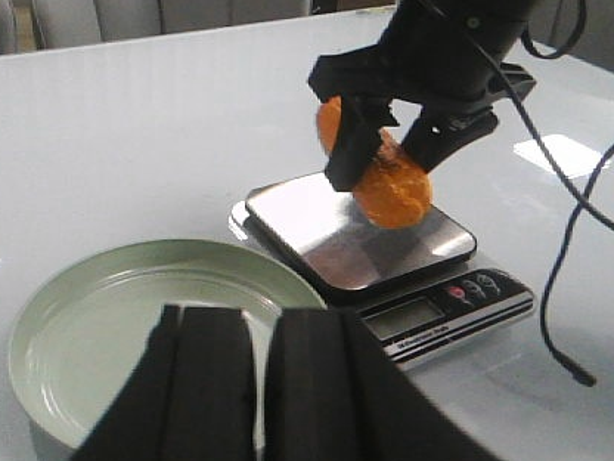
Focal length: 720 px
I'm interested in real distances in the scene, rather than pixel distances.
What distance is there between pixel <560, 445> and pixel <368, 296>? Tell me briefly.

Approximately 14.1 cm.

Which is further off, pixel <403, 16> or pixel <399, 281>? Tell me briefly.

Probably pixel <399, 281>.

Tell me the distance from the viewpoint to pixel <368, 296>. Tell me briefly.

48.9 cm from the camera.

